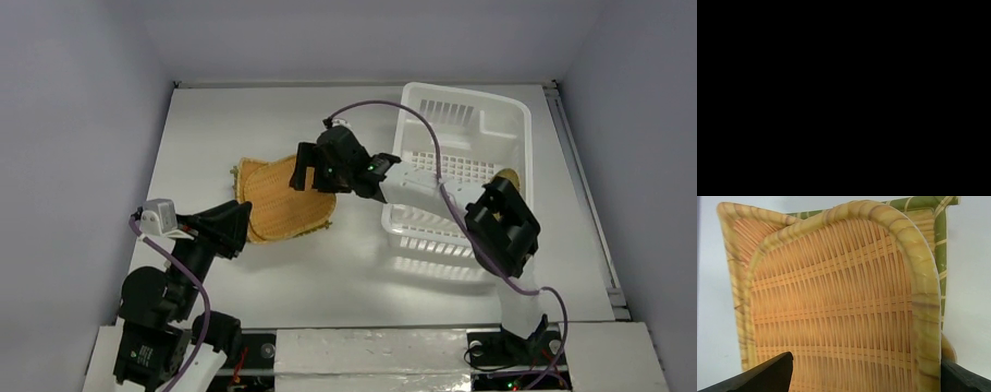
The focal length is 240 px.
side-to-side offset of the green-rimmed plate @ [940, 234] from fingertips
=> 5 centimetres to the right
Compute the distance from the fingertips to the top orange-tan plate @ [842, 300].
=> 4 centimetres
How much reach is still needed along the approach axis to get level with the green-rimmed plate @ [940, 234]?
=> 7 centimetres
